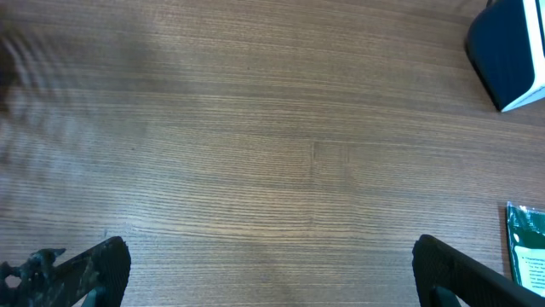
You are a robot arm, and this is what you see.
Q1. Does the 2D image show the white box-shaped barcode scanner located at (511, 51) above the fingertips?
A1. yes

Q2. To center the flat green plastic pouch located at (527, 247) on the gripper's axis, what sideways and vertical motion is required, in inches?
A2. 10.4 inches to the right, 5.5 inches down

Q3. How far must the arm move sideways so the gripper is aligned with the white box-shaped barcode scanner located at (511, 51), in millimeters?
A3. 250 millimeters to the right

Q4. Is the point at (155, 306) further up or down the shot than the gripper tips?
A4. down

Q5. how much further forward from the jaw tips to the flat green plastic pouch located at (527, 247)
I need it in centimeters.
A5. 14.2 centimeters

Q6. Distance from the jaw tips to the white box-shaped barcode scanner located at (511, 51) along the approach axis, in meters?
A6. 0.236 meters

